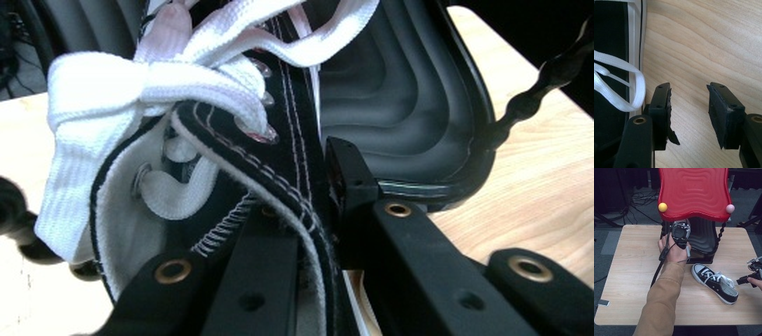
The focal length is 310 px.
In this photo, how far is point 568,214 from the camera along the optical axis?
31.3 cm

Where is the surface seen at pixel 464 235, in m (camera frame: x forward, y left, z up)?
(0.296, -0.163, -0.066)

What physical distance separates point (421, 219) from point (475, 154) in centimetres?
17.7

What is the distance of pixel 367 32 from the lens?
0.226m

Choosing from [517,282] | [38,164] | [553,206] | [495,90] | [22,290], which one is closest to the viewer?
[517,282]

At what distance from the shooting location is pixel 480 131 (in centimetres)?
21.9

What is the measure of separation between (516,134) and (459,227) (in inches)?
6.12

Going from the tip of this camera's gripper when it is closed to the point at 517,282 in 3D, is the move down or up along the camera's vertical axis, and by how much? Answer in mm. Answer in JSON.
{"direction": "down", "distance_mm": 19}

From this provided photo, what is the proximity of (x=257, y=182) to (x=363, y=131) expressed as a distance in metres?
0.169

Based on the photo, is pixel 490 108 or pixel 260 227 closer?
pixel 260 227

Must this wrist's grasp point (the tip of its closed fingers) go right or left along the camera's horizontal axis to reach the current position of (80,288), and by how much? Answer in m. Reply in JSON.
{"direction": "left", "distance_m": 0.190}

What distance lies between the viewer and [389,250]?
2.58 inches

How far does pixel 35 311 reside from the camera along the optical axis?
0.792 ft

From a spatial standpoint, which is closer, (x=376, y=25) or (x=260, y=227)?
(x=260, y=227)

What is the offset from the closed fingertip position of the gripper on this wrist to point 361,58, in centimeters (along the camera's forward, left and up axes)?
(11.5, -3.9, 8.4)

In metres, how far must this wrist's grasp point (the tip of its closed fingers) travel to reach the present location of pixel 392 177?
0.116

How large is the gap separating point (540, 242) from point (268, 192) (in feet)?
1.114

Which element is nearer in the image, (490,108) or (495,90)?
(490,108)

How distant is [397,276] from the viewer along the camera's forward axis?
0.204 ft

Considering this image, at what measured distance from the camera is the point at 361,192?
8.2cm

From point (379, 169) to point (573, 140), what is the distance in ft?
1.028

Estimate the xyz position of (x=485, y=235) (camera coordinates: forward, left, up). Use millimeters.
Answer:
(297, -185, -67)

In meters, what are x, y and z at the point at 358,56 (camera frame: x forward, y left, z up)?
(0.226, -0.045, 0.083)

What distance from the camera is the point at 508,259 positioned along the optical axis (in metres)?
0.061

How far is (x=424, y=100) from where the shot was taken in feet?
0.743

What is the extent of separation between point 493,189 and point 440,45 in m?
0.183

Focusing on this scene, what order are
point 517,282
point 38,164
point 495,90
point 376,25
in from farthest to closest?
1. point 495,90
2. point 38,164
3. point 376,25
4. point 517,282
